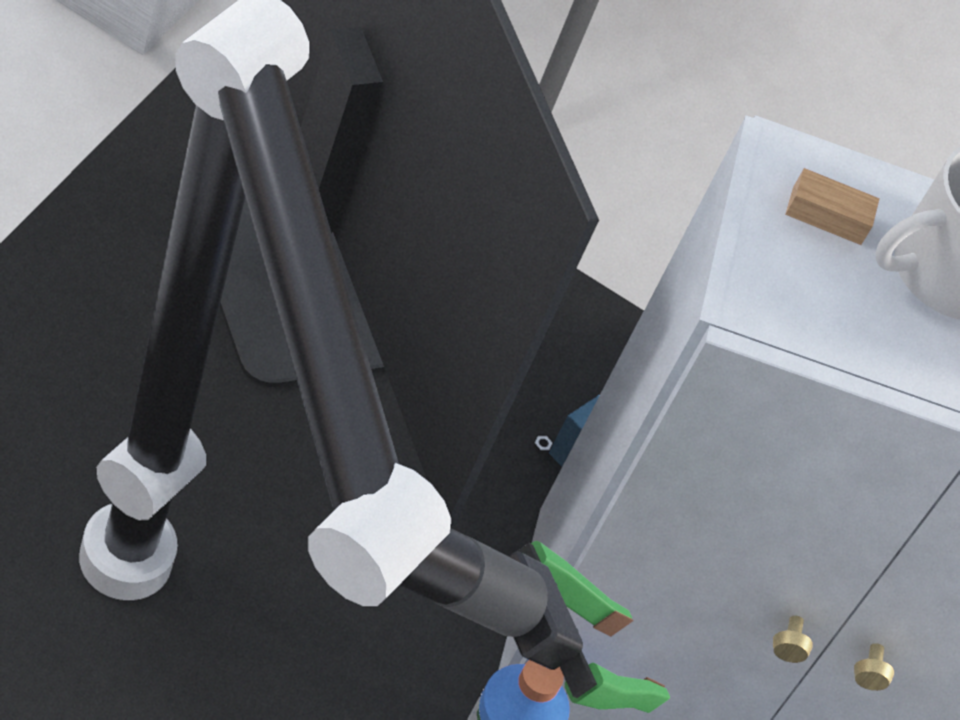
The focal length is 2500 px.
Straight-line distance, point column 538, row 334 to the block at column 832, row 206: 0.23 m.
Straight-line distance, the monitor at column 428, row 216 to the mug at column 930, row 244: 0.43 m.
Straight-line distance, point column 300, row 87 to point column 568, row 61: 1.01 m.
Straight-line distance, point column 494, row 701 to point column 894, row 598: 0.30 m.
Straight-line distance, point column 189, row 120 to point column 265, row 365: 0.27 m.
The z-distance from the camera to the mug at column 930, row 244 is 1.56 m.
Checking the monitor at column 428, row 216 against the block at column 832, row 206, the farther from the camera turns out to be the monitor.
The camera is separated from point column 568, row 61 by 3.02 m.
